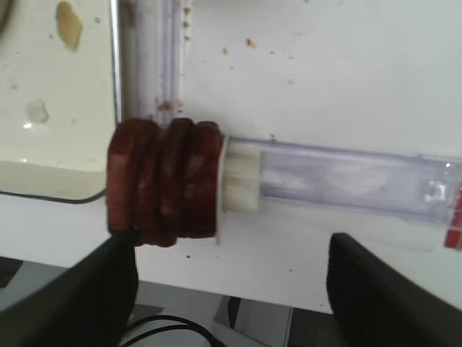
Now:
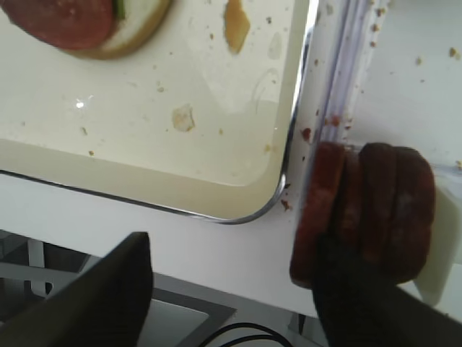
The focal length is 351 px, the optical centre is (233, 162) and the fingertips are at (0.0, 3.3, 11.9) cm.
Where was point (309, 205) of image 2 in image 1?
[109, 170]
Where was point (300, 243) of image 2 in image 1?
[109, 204]
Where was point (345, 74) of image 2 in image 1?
[168, 65]
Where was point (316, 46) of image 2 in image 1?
[143, 42]
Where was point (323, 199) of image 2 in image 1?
[118, 163]
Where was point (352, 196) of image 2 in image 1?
[146, 160]
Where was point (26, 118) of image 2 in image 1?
out of view
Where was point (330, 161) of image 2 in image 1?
[127, 132]
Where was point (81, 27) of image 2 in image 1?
out of view
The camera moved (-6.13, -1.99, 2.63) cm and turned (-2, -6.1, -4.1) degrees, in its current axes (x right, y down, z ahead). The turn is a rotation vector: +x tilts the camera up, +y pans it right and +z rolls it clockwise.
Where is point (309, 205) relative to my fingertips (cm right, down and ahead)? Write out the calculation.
Match in image 1: (109, 170)
Lens distortion: small
Corrected for the turn = (109, 170) rotated by (2, 6.1, 4.1) degrees = (150, 150)
Disparity in x = 150 - 309 = -159 px
Pixels from centre = 150 - 233 = -83 px
Depth = (focal length · move right - pixels from centre · move ahead) / disparity = (351 · (-6.13) - (-83) · 2.63) / (-159) = (-2151.63 - (-218.29)) / (-159) = -1933.34 / (-159) = 12.2 cm
Right of the camera = (x - centre x) · depth / focal length = (309 - 233) · 12.2 / 351 = 2.6 cm
Down from the camera = (y - centre y) · depth / focal length = (205 - 162) · 12.2 / 351 = 1.5 cm
Offset = (right, down, depth) - fingertips = (2.6, 1.5, 12.2) - (0.0, 3.3, 11.9) = (2.6, -1.8, 0.3) cm
Would closing now pinch that exact spot? maybe
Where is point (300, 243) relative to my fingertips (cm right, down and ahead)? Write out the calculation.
Match in image 1: (109, 204)
Lens distortion: small
Corrected for the turn = (109, 204) rotated by (2, 6.1, 4.1) degrees = (148, 183)
Disparity in x = 148 - 300 = -152 px
Pixels from centre = 148 - 233 = -85 px
Depth = (focal length · move right - pixels from centre · move ahead) / disparity = (351 · (-6.13) - (-85) · 2.63) / (-152) = (-2151.63 - (-223.55)) / (-152) = -1928.08 / (-152) = 12.7 cm
Right of the camera = (x - centre x) · depth / focal length = (300 - 233) · 12.7 / 351 = 2.4 cm
Down from the camera = (y - centre y) · depth / focal length = (243 - 162) · 12.7 / 351 = 2.9 cm
Offset = (right, down, depth) - fingertips = (2.4, 2.9, 12.7) - (0.0, 3.3, 11.9) = (2.4, -0.4, 0.8) cm
Would closing now pinch that exact spot? maybe
